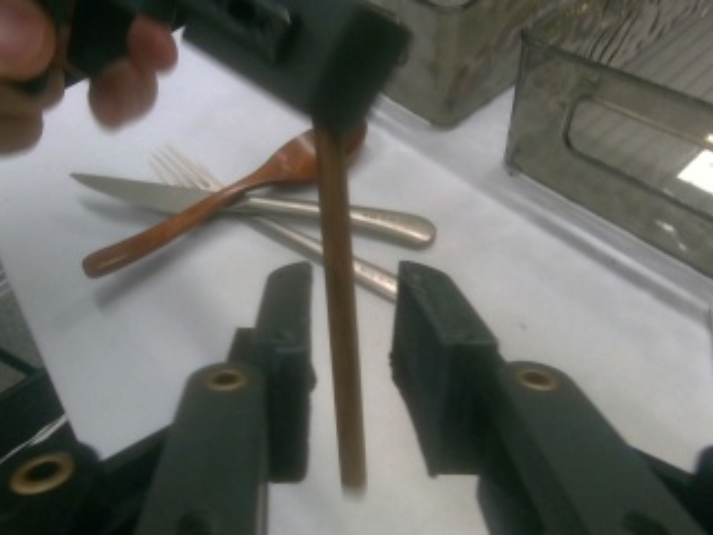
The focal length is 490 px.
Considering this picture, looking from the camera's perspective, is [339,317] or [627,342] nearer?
[339,317]

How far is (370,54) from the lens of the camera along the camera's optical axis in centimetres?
8.6

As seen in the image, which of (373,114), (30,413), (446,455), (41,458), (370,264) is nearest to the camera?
(41,458)

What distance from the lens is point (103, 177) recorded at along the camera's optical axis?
299mm

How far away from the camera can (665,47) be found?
1.053 feet

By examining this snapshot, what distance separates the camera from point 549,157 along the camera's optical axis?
0.253 m

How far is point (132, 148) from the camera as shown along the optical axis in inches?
13.10

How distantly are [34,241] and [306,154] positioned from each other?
0.601 feet

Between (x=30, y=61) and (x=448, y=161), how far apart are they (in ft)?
0.720

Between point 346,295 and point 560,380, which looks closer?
point 560,380

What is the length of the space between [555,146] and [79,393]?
0.866 ft

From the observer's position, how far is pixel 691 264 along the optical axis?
0.228m

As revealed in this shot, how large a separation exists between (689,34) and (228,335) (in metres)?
0.340

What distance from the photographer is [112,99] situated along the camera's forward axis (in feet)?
0.551

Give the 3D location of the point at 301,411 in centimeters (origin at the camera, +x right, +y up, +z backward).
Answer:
(-0.9, -2.2, -7.5)

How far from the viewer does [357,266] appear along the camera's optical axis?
25.0 cm

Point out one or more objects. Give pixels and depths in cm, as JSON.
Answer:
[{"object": "chopstick", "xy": [337, 310], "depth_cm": 9.7}, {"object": "wooden spoon", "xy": [208, 206], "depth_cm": 27.1}, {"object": "knife", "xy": [150, 192], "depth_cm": 28.8}, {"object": "fork", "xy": [183, 168], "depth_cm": 31.0}]

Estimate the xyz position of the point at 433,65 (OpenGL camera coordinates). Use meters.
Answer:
(0.042, 0.112, -0.274)
